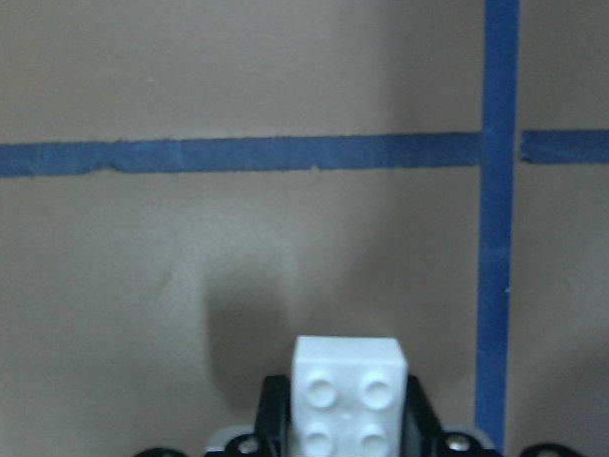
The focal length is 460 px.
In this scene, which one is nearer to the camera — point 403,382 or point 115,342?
point 403,382

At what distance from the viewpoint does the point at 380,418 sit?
5.69 inches

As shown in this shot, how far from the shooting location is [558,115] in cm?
14.5

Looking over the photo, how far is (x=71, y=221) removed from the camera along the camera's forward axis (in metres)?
0.161

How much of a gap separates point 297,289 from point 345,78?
0.073 m

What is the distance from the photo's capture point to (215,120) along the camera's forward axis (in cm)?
15.3

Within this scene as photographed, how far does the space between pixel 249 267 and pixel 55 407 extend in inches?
3.52

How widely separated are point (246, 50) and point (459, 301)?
0.360 feet

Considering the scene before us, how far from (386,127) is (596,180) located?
0.070m

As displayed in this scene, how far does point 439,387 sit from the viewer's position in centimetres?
16.5

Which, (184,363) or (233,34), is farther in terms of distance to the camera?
(184,363)

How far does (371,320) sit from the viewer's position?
16.3 centimetres

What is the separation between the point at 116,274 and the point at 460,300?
0.395 ft

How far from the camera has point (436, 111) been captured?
0.147 meters

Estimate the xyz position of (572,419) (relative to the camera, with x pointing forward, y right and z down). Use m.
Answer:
(0.159, 0.093, 0.067)

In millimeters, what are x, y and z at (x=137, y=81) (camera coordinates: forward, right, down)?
(152, -55, -48)

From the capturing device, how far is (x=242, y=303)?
16.5 centimetres

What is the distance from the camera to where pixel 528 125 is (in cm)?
14.7

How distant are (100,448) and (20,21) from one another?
0.151 meters

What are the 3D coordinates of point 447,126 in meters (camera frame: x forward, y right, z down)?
(0.148, 0.046, -0.033)
